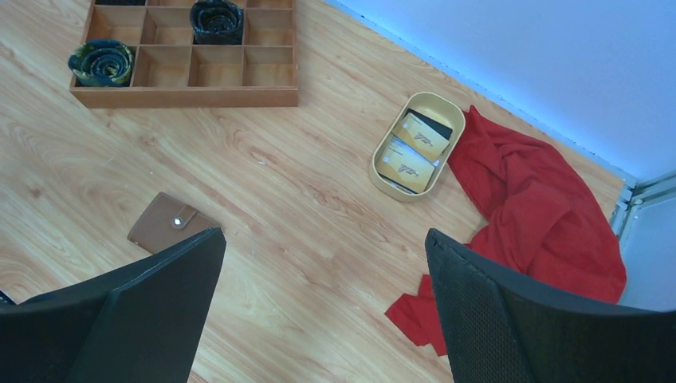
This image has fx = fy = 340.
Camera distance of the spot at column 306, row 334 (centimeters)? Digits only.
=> 46.6
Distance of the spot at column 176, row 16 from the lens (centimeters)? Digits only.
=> 60.1
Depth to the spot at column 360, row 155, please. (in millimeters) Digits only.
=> 570
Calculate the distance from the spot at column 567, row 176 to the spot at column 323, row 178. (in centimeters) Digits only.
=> 41.1
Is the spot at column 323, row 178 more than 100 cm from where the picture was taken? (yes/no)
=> no
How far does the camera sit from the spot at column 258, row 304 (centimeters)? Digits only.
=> 47.4
